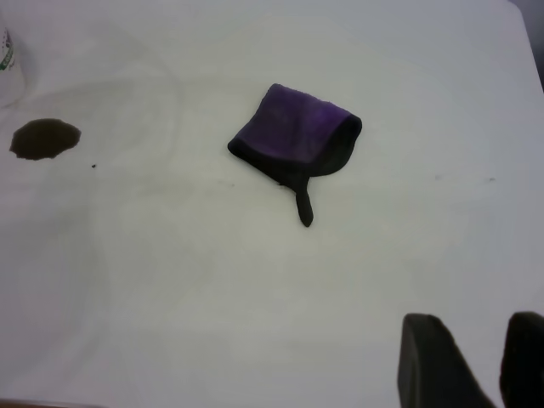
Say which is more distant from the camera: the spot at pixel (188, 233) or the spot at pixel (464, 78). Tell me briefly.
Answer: Probably the spot at pixel (464, 78).
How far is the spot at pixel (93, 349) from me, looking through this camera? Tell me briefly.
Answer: Somewhere near 464 mm.
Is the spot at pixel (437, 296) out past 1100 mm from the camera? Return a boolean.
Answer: False
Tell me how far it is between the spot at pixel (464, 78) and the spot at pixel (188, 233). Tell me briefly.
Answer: Close to 391 mm.
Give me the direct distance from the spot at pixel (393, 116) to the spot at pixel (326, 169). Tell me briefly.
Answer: Roughly 117 mm in a straight line.
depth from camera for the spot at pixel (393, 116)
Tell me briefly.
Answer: 610 mm from the camera.
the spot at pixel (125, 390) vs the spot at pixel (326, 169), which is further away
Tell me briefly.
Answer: The spot at pixel (326, 169) is deeper.
